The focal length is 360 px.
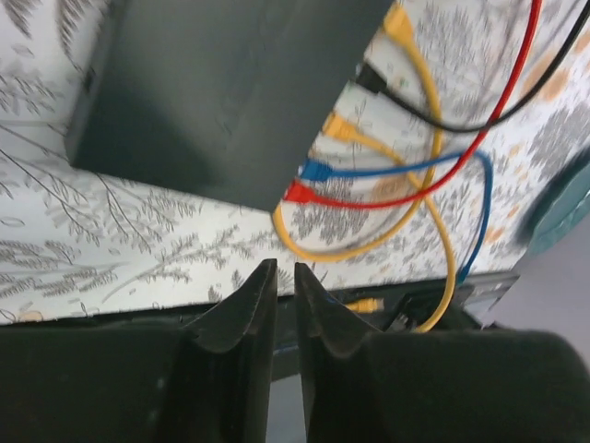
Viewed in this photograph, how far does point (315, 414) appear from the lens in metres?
0.06

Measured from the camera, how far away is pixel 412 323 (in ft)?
1.65

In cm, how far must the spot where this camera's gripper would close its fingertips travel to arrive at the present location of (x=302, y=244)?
12.4

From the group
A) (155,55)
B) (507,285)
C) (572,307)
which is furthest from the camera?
(507,285)

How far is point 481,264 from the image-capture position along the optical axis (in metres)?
0.54

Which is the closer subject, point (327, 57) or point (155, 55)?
point (155, 55)

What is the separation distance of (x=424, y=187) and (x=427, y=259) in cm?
13.7

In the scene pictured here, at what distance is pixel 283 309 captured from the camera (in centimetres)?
31.8

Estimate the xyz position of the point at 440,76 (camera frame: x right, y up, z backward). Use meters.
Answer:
(0.104, 0.101, -0.243)

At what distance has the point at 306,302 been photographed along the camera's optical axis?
0.10 m

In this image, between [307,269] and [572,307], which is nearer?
[307,269]

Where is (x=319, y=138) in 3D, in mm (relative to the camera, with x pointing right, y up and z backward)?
(19, 52, -220)

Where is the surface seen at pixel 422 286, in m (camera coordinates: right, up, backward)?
(0.171, -0.078, -0.457)

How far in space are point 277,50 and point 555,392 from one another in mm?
136

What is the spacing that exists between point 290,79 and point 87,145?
8.1 centimetres

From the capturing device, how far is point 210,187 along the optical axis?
0.17 meters

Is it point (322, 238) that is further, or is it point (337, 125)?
point (322, 238)

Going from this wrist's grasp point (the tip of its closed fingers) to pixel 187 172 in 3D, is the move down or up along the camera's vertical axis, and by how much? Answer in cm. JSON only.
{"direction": "up", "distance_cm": 4.0}

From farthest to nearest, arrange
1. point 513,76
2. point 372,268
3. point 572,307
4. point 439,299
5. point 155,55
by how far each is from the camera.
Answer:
point 572,307 → point 439,299 → point 372,268 → point 513,76 → point 155,55

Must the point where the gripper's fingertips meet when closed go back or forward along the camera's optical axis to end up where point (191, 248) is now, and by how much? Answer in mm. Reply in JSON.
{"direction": "forward", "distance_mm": 67}

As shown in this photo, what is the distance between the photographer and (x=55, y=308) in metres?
0.19

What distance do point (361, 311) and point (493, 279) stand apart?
35.6 cm

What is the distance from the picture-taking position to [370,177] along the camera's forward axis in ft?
0.87

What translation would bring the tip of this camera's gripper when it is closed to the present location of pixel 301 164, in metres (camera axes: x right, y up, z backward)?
(0.009, 0.049, -0.035)

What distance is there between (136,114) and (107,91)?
0.039ft

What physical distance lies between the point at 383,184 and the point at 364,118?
0.226ft

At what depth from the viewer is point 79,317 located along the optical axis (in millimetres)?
203
